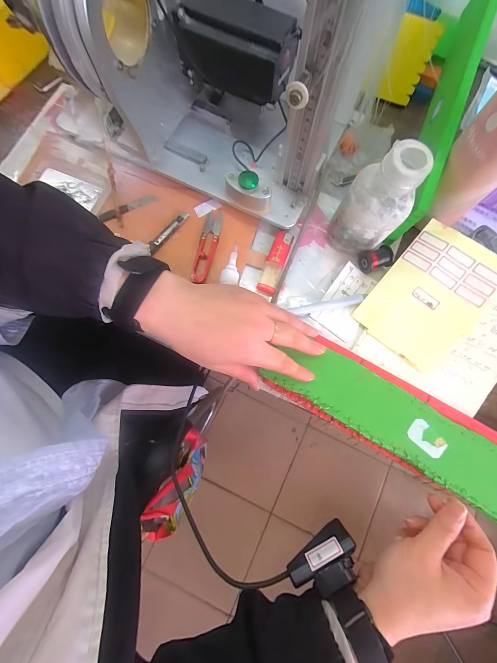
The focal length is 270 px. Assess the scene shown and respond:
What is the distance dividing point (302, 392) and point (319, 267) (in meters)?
0.16

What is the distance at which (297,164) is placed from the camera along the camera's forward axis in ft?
1.05

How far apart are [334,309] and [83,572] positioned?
32.4 centimetres

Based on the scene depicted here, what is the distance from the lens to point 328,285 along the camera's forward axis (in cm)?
34.7

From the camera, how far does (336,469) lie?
946mm

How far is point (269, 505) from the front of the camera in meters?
0.93

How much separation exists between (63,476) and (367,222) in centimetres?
36.3

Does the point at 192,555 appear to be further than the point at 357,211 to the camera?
Yes

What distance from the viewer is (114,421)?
348mm

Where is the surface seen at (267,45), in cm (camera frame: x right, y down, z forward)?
(1.9, -29.3, 28.1)

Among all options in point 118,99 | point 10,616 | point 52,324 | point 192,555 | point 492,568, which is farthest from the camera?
point 192,555

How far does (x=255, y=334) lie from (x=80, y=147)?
14.58 inches

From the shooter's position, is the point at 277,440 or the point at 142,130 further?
the point at 277,440

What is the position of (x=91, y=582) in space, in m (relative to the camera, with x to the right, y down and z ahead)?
(-0.102, 0.163, 0.179)

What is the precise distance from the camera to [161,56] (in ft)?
1.02

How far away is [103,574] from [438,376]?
36.3cm

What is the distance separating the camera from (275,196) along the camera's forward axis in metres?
0.35

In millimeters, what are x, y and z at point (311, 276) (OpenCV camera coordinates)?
(80, -71, 352)

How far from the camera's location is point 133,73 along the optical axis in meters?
0.27

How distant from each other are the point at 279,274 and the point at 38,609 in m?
0.35

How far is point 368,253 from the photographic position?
0.34 m

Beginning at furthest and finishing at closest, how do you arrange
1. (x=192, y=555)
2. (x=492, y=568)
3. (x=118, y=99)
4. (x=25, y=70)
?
(x=192, y=555)
(x=25, y=70)
(x=118, y=99)
(x=492, y=568)

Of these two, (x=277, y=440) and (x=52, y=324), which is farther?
(x=277, y=440)
